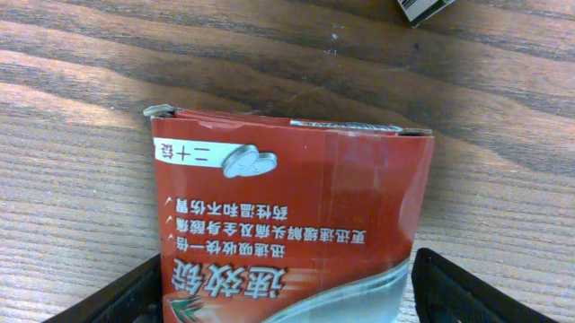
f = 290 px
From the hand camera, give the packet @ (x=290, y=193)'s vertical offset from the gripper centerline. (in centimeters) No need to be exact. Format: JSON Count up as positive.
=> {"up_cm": 4}
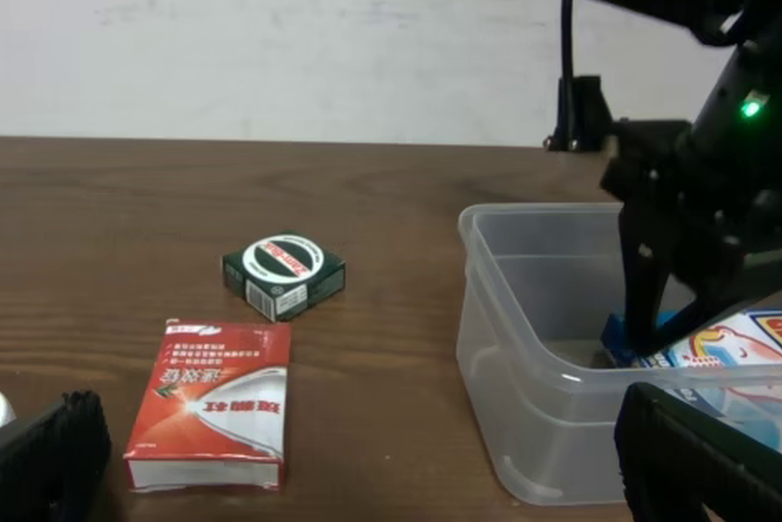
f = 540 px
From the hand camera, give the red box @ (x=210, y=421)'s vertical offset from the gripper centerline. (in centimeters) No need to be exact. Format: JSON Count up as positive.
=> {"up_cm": -12}
